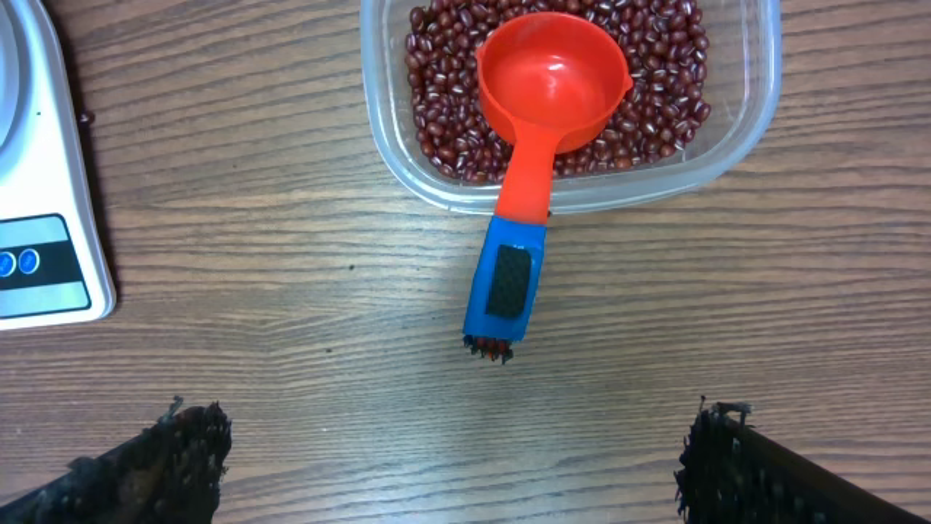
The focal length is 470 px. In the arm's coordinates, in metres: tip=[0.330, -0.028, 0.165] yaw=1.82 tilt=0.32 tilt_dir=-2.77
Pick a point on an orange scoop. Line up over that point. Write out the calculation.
Orange scoop: at (554, 79)
Where the gripper would land: (471, 334)
Error right in the picture ≈ 0.038 m
Error up in the picture ≈ 0.107 m
Picture right, in the arm's axes = (cos(yaw), sin(yaw)) = (cos(1.82), sin(1.82)) = (-0.247, 0.969)
Picture up, in the arm's axes = (-sin(yaw), cos(yaw)) = (-0.969, -0.247)
Move = error right * picture right + error up * picture up = 0.038 * (-0.247, 0.969) + 0.107 * (-0.969, -0.247) = (-0.113, 0.010) m
New position = tip + move = (0.330, -0.028) + (-0.113, 0.010) = (0.217, -0.018) m
Length of the move = sqrt((-0.113)^2 + 0.010^2) = 0.113 m
Already lined up (within 0.02 m)? 0.113 >= 0.02, so no
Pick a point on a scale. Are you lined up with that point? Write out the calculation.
Scale: at (56, 284)
Where the gripper would land: (471, 334)
Error right in the picture ≈ -0.236 m
Error up in the picture ≈ 0.002 m
Picture right, in the arm's axes = (cos(yaw), sin(yaw)) = (cos(1.82), sin(1.82)) = (-0.247, 0.969)
Picture up, in the arm's axes = (-sin(yaw), cos(yaw)) = (-0.969, -0.247)
Move = error right * picture right + error up * picture up = -0.236 * (-0.247, 0.969) + 0.002 * (-0.969, -0.247) = (0.056, -0.229) m
New position = tip + move = (0.330, -0.028) + (0.056, -0.229) = (0.386, -0.257) m
Length of the move = sqrt(0.056^2 + (-0.229)^2) = 0.236 m
Lined up (within 0.02 m)? 0.236 >= 0.02, so no
